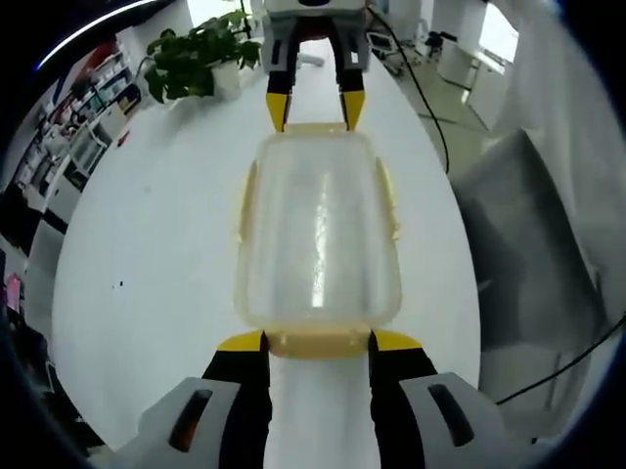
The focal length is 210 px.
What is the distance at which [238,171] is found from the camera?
33.2cm

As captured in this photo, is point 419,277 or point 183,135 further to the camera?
point 183,135

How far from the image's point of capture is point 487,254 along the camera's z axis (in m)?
0.255

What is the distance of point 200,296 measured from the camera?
0.796 feet

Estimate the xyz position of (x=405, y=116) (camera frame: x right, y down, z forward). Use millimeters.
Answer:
(201, -275, 394)

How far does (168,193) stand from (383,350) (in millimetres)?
427

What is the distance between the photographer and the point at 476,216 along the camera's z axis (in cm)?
28.4

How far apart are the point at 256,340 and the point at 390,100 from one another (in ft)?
1.860

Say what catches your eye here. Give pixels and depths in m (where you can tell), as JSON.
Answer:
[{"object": "box", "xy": [318, 239]}, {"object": "white table", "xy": [147, 254], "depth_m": 0.272}, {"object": "plant", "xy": [196, 61]}]

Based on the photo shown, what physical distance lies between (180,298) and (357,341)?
0.258 meters

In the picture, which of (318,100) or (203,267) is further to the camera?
(318,100)

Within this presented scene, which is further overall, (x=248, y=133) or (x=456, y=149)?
(x=456, y=149)

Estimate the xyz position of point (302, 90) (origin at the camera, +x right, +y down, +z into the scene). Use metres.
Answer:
(-0.042, -0.388, 0.456)

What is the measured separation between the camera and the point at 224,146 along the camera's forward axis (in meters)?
0.367

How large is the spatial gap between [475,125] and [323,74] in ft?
7.739

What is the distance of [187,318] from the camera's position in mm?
229

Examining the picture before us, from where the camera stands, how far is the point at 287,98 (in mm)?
163

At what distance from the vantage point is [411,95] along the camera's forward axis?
1.872 meters
